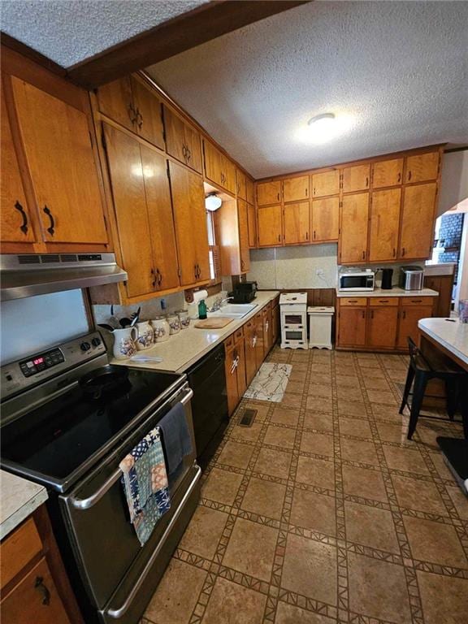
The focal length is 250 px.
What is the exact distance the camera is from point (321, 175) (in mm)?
3643

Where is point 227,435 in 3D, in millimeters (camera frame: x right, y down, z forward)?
(-61, 1101, 2217)

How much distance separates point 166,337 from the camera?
206cm

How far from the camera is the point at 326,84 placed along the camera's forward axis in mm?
1783

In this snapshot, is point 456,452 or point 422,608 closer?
point 422,608

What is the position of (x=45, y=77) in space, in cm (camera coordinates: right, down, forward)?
(-84, -104, 111)

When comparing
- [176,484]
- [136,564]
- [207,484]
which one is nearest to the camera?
[136,564]

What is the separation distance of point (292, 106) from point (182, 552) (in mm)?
3136

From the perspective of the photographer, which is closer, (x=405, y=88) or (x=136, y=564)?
(x=136, y=564)

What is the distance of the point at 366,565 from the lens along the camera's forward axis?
4.09ft

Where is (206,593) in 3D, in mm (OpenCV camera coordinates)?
(-128, 1325, 1174)

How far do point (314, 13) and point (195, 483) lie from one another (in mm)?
2630

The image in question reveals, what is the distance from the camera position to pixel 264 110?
6.78 feet

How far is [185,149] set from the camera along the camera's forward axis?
208 centimetres

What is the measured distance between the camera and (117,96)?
143 centimetres

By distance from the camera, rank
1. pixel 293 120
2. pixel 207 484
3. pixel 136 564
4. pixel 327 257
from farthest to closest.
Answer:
pixel 327 257, pixel 293 120, pixel 207 484, pixel 136 564

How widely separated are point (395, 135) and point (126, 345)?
3.45m

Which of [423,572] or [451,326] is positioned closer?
[423,572]

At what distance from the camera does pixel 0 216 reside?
3.11 ft

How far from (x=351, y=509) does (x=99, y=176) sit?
2424mm

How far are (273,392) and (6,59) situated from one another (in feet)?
9.78

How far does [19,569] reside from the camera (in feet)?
2.34

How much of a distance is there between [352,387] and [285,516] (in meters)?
1.75
